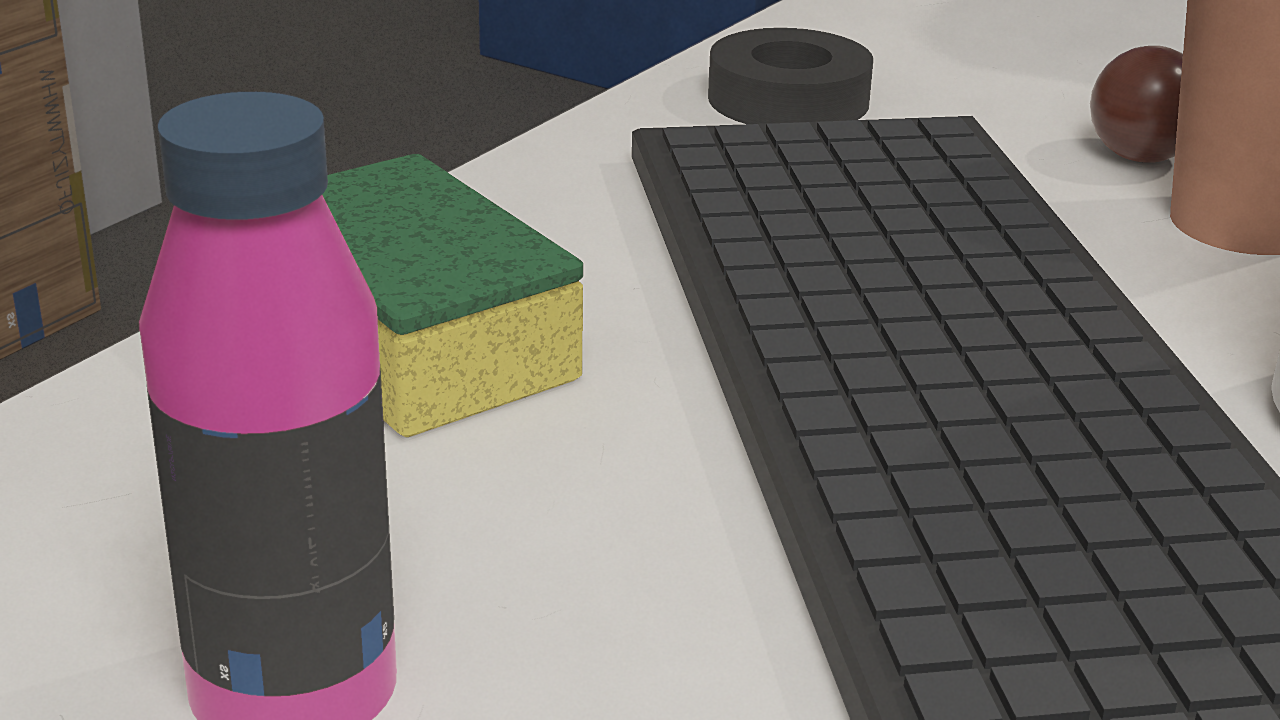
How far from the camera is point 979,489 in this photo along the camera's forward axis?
17.17 inches

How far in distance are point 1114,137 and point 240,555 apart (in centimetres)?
40.8

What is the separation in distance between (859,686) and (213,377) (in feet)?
0.493

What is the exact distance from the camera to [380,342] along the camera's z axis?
47.3 cm

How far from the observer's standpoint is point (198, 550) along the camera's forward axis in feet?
1.154

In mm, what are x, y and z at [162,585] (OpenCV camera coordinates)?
(-114, 54, 422)

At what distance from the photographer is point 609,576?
43.0 cm

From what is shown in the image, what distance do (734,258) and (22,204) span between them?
1.706 meters

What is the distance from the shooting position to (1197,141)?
1.929 feet

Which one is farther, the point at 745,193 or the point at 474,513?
the point at 745,193

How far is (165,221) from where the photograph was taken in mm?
2457

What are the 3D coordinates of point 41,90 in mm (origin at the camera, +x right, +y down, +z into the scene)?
(-691, -311, 2043)

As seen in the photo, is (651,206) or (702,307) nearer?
(702,307)

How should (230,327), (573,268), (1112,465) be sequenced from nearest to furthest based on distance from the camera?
(230,327)
(1112,465)
(573,268)

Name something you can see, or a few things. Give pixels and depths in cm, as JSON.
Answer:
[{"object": "keyboard", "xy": [969, 431], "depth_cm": 46.0}, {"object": "bottle", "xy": [268, 421], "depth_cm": 33.4}]

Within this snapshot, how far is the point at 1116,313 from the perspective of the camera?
51.9cm

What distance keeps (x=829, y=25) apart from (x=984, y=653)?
45.9cm

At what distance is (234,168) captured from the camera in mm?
316
